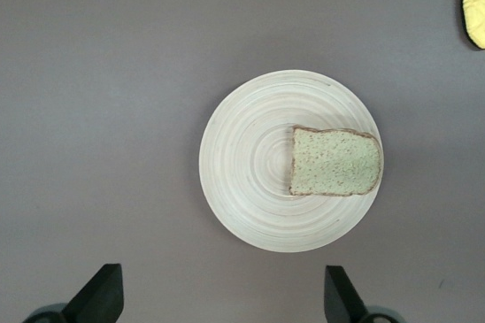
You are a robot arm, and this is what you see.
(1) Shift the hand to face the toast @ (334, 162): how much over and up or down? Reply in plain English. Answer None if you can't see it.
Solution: In its own frame, the gripper should go toward the toast @ (334, 162) by 0.156 metres to the right and 0.017 metres up.
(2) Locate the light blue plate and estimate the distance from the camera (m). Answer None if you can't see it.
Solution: None
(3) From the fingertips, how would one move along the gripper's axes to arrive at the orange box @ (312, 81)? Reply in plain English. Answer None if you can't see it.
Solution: None
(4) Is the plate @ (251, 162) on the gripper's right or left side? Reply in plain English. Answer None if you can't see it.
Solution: Compared with the jaws, the plate @ (251, 162) is off to the right.
